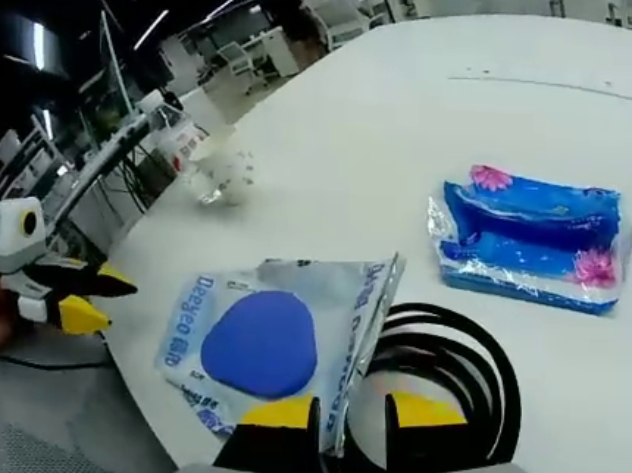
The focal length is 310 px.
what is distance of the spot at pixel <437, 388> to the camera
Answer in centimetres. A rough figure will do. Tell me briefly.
The depth of the spot at pixel <437, 388> is 15 cm.

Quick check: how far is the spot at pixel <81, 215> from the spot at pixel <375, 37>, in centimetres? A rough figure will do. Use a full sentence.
The straight-line distance between the spot at pixel <81, 215> and the spot at pixel <375, 37> is 164 cm.

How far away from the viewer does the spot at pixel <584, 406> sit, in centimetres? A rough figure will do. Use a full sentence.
Relative to the camera, the spot at pixel <584, 406> sits at a depth of 10 cm.

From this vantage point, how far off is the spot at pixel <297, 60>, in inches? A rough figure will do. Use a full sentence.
The range from the camera to the spot at pixel <297, 60> is 147 in.

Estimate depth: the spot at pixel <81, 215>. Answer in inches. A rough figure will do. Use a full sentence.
Looking through the camera, the spot at pixel <81, 215> is about 53 in away.

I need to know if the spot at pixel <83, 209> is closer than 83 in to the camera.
yes

